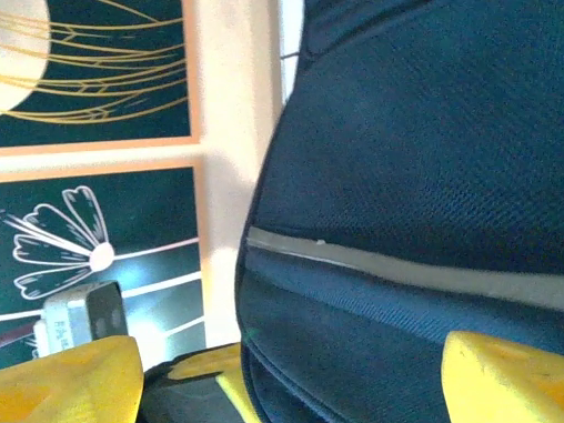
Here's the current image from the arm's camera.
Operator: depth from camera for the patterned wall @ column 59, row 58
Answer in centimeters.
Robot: 52.6 cm
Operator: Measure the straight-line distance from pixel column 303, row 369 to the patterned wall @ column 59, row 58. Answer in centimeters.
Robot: 51.3 cm
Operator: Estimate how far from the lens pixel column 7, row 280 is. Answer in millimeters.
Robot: 558 mm
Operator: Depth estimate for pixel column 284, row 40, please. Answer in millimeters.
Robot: 539 mm
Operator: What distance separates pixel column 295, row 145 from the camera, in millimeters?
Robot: 230 mm
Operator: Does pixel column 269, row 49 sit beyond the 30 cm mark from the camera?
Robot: yes
